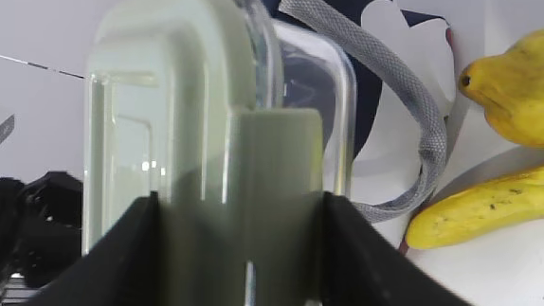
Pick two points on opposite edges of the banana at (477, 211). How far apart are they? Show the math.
Physical span ≈ 3.1 cm
Endpoints: (470, 188), (484, 233)
Span in the image = sqrt((484 - 470)^2 + (233 - 188)^2) = 47 px
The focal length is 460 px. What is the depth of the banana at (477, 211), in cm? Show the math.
Depth = focal length * physical span / span in the image = 460 * 3.1 / 47 = 30.3 cm
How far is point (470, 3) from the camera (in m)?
0.394
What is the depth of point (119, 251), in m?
0.088
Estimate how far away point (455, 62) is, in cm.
39.4
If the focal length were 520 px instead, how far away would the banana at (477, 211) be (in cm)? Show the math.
Depth = focal length * physical span / span in the image = 520 * 3.1 / 47 = 34.3 cm
